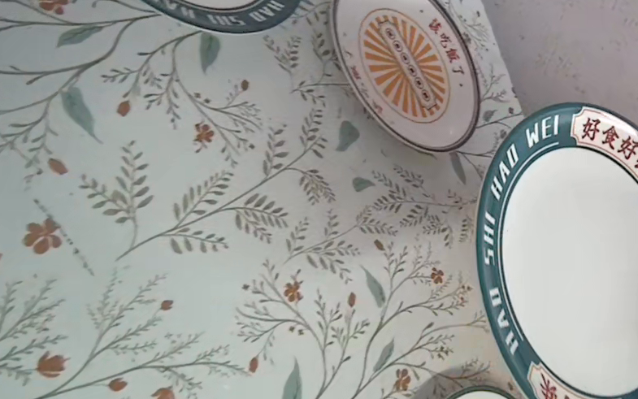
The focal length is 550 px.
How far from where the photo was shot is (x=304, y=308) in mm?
387

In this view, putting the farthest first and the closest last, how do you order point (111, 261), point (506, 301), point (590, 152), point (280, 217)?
point (280, 217)
point (111, 261)
point (590, 152)
point (506, 301)

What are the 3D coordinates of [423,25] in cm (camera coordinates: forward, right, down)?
(54.2, 10.8, -16.7)

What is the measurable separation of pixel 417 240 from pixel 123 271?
22.4 centimetres

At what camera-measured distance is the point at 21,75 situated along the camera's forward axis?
0.343 meters

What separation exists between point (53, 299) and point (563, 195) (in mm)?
274

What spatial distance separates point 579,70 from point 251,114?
0.432 m

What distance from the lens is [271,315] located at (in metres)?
0.372

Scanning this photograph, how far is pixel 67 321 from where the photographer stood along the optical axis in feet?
1.040

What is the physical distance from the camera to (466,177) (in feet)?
1.709

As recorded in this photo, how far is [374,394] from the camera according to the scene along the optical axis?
1.295 feet

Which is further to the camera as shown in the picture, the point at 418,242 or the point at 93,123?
the point at 418,242

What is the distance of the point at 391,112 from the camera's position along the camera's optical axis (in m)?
0.482

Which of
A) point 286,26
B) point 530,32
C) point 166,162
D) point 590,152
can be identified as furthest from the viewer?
point 530,32

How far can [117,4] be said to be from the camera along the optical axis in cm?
38.5

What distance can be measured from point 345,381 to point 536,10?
0.511m

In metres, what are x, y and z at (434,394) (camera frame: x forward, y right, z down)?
(0.421, 0.092, 0.143)

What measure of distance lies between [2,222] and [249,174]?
136 millimetres

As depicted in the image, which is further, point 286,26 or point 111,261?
point 286,26

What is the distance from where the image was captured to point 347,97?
18.47 inches

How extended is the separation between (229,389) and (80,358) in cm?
7.9

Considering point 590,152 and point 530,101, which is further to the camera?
point 530,101

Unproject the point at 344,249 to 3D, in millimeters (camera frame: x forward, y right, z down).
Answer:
(419, 22, 34)
